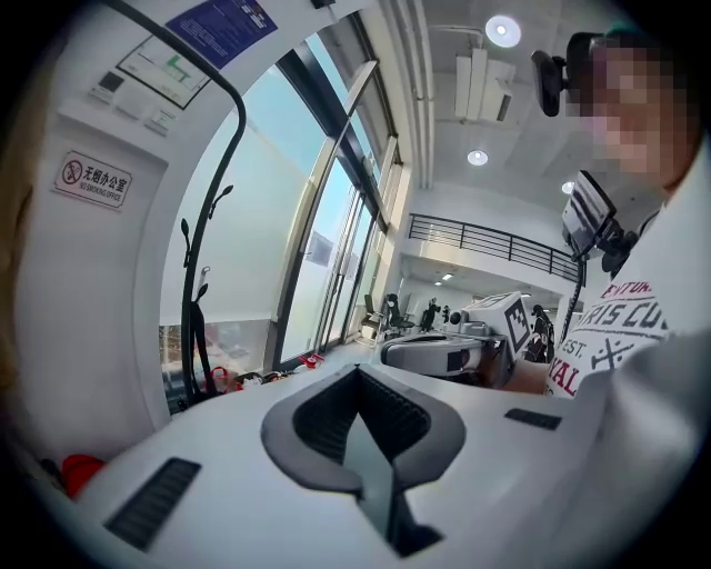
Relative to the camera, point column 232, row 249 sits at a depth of 0.93 m.
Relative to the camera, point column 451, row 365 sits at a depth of 0.14 m.
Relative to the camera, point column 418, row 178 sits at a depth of 4.42 m.
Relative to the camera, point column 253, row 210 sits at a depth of 0.99 m.
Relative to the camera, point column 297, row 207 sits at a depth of 1.34 m.
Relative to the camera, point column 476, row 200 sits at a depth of 4.18 m.
